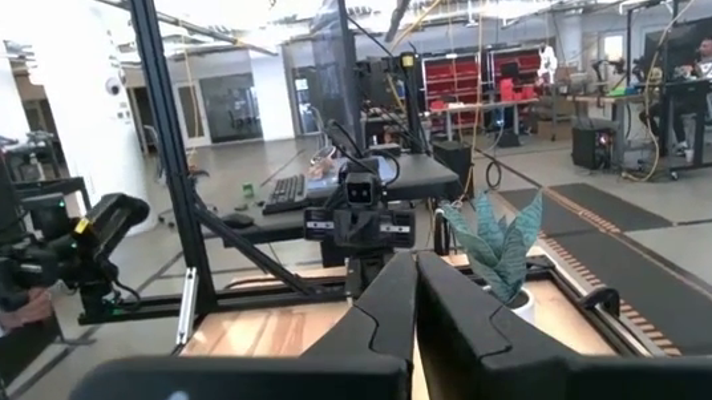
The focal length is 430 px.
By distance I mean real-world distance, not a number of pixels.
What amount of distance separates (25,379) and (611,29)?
640.4 centimetres

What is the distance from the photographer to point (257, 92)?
16.566 feet

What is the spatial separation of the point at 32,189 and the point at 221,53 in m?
2.491

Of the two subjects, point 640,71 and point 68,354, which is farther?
point 640,71

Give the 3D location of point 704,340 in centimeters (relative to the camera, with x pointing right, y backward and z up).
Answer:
(163.5, -193.0, -66.0)

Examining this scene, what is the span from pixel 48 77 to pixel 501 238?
4658mm

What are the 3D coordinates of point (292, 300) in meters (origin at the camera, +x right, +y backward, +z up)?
(-0.134, -0.925, -0.216)

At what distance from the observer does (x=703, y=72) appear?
4.450m

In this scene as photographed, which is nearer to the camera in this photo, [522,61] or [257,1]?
[257,1]

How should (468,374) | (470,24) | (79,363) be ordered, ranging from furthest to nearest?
(470,24) > (79,363) > (468,374)

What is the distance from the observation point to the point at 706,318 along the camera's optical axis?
2.098 m

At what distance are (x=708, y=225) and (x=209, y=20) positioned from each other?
16.756 ft

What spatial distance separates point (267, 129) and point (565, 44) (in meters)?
3.840

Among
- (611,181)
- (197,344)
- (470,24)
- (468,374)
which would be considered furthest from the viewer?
(470,24)

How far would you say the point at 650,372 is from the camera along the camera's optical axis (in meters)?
0.034

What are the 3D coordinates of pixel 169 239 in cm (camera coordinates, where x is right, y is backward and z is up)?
(-195.5, -457.4, -41.9)

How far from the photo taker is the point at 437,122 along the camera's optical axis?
5534 millimetres

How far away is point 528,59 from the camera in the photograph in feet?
17.445

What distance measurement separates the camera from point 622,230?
332.3 cm

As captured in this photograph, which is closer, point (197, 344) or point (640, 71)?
point (197, 344)

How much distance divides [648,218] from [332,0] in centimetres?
347.6

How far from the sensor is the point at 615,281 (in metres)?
2.562

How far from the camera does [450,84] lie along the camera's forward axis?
17.742ft
